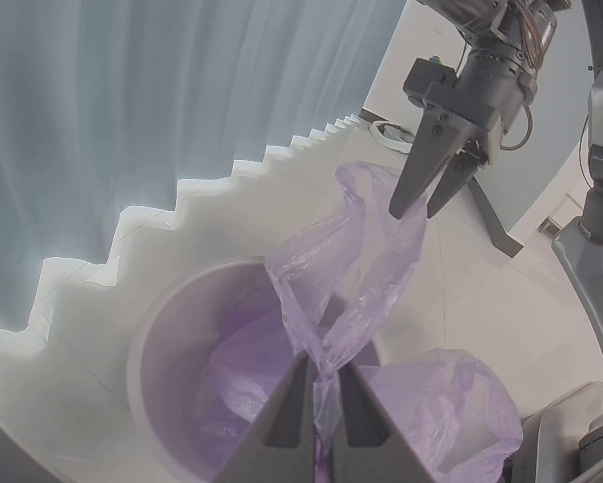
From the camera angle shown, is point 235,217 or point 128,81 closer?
point 128,81

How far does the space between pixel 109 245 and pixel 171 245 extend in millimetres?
138

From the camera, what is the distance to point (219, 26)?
1.240 feet

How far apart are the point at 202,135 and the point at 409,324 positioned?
0.699 m

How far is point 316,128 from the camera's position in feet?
3.642

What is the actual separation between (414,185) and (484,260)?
103.5cm

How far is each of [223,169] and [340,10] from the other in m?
0.697

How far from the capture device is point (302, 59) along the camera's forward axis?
2.181 feet

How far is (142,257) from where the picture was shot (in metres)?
0.483

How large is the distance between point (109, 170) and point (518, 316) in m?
1.265

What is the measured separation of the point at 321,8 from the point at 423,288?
0.910 meters

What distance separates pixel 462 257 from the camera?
841mm

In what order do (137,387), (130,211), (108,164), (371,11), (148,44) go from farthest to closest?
1. (371,11)
2. (130,211)
3. (108,164)
4. (148,44)
5. (137,387)

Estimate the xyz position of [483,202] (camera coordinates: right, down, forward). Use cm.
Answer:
(112.4, -23.0, 126.3)

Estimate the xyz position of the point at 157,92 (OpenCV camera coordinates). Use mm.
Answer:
(-267, -267, 364)

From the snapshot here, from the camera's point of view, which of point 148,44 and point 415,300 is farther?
point 415,300

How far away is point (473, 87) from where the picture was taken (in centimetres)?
12.5

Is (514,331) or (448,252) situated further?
(448,252)

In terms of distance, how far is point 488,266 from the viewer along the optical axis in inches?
33.65

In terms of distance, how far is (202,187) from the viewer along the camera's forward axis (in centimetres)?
69.4

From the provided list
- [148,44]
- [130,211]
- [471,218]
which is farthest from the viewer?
[471,218]

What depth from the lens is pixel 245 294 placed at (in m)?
0.277

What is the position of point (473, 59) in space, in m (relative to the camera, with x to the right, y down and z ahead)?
(0.127, -0.134, 0.126)
